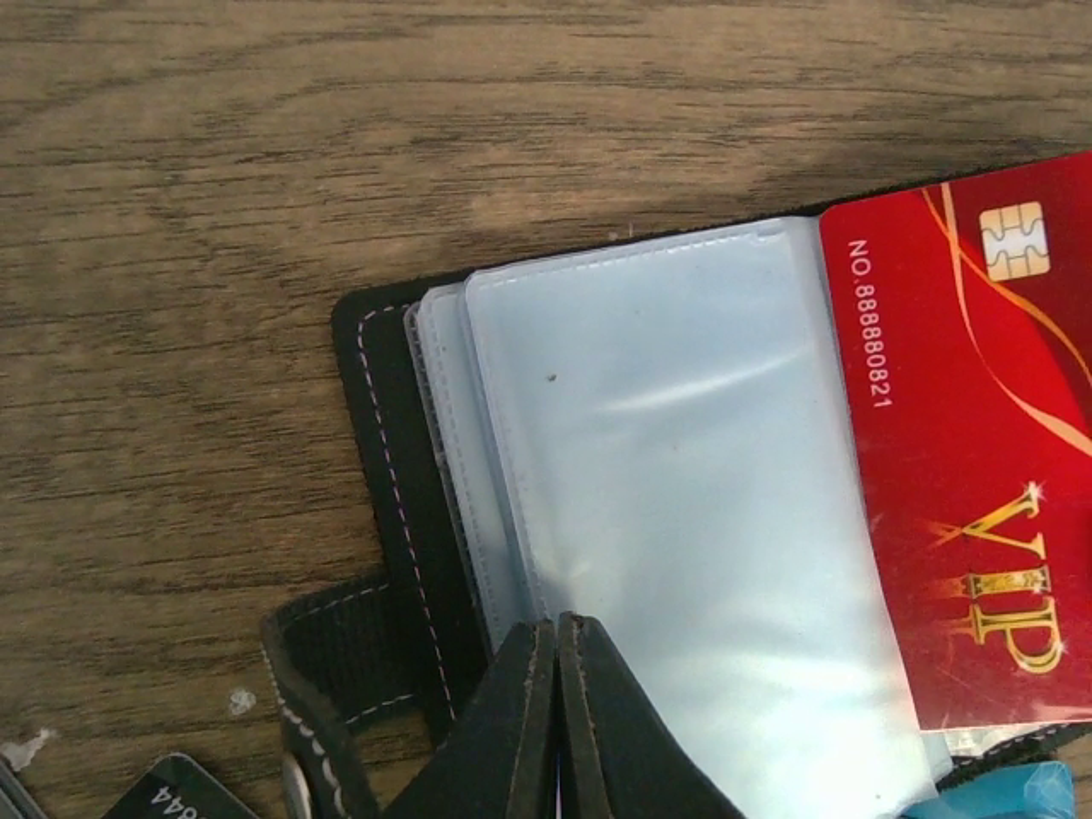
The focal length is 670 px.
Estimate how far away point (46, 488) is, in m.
0.09
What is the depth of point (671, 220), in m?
0.12
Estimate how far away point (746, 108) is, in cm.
12.0
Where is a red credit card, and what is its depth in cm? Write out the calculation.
Position in the image: (961, 280)
Edge pixels: (955, 182), (987, 724)
Size in pixels = √((987 - 955)² + (724 - 182)²) = 543 px
Real size ≈ 8.5 cm
Depth = focal length · real size / size in pixels = 670 · 8.5 / 543 = 10.5 cm
